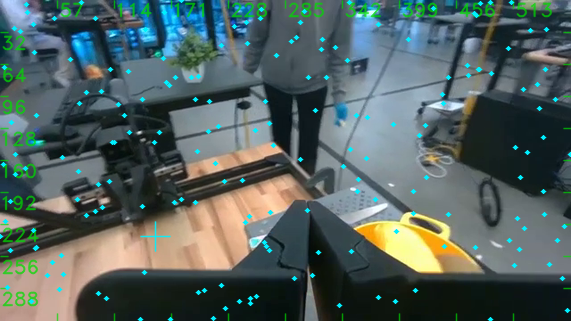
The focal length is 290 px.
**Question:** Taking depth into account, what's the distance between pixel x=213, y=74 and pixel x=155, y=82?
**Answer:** 0.223 m

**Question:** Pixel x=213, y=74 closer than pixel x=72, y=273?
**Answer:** No

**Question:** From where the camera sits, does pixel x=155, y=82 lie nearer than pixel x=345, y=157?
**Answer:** Yes

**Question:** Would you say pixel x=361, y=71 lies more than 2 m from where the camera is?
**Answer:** Yes

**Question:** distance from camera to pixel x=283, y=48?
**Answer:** 1.279 m

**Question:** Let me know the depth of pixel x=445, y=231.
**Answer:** 0.327 m

